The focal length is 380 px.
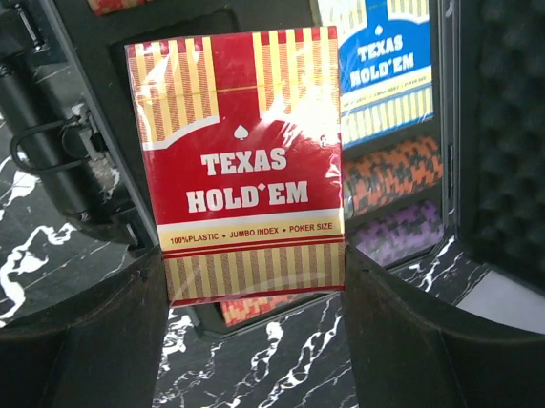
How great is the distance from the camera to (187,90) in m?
0.113

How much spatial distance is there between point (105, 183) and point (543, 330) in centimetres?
42.5

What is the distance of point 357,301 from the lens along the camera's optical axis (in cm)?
11.7

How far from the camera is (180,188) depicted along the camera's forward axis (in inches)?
4.80

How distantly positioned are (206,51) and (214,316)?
0.201 metres

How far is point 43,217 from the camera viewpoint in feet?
0.833

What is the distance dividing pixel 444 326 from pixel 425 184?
19.8 centimetres

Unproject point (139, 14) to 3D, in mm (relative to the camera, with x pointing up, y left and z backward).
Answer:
(91, 64, -176)

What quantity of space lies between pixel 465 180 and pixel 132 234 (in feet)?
0.764

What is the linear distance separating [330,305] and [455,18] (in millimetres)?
260

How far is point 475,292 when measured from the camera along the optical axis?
424mm

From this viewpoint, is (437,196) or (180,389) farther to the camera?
(180,389)

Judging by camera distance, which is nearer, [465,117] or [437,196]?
[465,117]

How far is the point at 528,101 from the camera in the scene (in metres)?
0.223

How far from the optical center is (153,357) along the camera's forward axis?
4.36 inches

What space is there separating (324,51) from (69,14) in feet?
0.423

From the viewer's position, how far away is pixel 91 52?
0.176m

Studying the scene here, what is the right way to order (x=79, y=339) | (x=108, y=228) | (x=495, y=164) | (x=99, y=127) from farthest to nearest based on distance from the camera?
(x=495, y=164) > (x=108, y=228) > (x=99, y=127) > (x=79, y=339)

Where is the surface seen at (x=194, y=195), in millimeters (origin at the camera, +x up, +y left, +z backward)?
(3, 26, -123)

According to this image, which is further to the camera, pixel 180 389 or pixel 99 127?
pixel 180 389

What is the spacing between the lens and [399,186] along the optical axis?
243 millimetres

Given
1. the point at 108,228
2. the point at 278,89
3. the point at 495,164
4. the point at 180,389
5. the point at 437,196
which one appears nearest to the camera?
the point at 278,89

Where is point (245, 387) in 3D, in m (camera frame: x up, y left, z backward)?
(-0.189, 0.028, -0.383)
